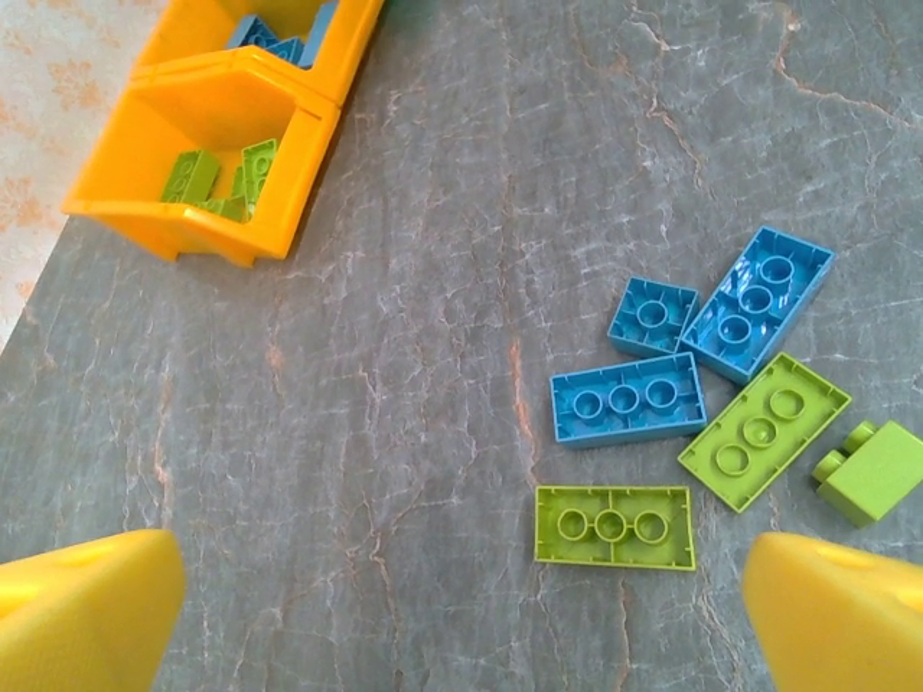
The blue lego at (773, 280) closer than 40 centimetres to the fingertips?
Yes.
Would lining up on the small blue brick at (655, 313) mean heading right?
Yes.
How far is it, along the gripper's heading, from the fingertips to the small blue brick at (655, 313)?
Approx. 0.176 metres.
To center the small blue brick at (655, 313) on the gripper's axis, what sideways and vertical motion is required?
Right 0.090 metres; down 0.029 metres.
